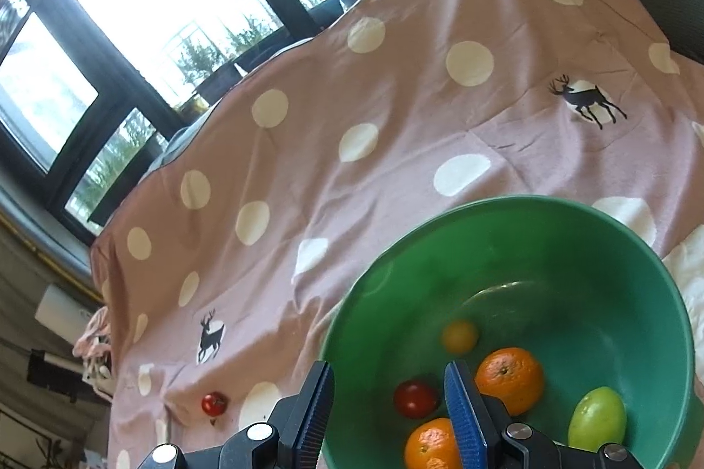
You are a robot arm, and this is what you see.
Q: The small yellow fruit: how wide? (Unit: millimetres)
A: Looks like 27 mm.
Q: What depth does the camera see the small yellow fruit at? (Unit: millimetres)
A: The depth is 232 mm.
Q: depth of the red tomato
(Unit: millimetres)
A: Close to 215 mm.
